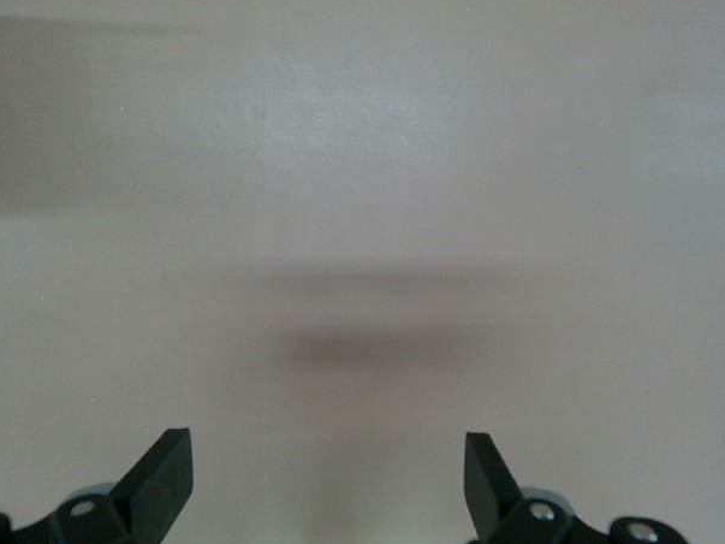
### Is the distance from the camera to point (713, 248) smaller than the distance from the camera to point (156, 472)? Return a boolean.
false

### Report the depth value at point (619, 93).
about 531 millimeters

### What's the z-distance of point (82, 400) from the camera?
about 584 millimeters

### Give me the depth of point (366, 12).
about 511 millimeters

